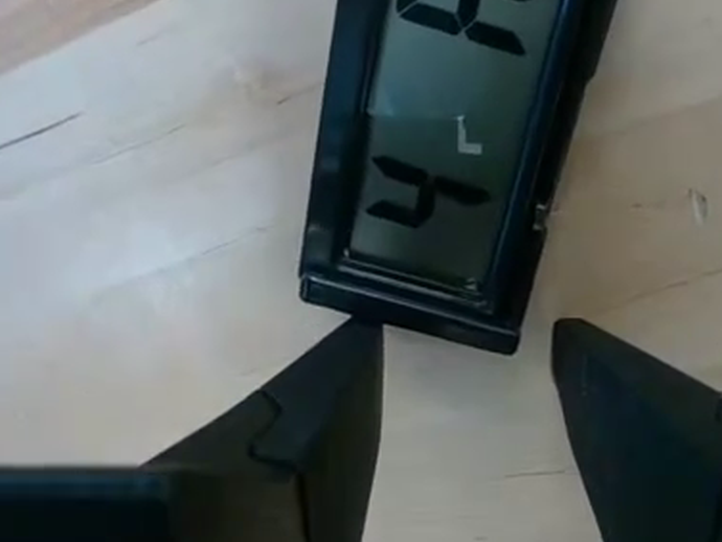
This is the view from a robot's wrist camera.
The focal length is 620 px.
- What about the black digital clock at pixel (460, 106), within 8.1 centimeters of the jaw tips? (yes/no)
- yes
